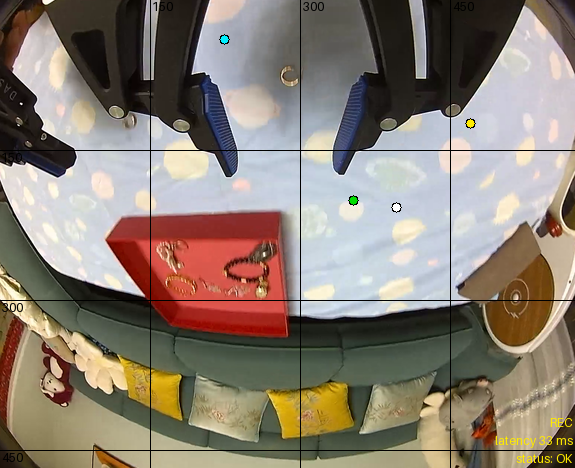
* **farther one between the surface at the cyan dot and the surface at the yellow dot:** the surface at the yellow dot
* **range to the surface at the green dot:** 25.0 cm
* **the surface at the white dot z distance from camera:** 25.1 cm
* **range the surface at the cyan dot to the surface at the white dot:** 25.4 cm
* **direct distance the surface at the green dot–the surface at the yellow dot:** 16.8 cm
